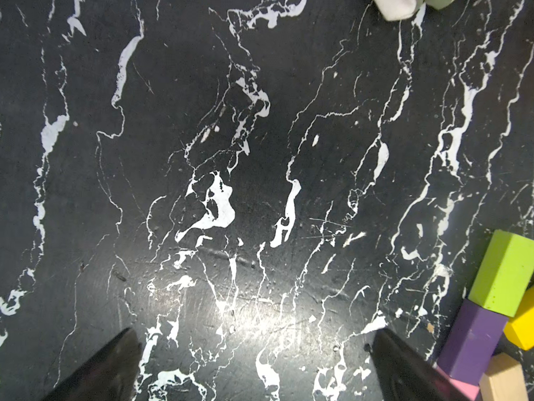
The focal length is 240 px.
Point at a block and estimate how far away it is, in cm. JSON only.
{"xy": [513, 252], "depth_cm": 18.8}
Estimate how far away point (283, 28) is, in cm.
17.1
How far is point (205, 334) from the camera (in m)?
0.20
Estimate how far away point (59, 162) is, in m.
0.17
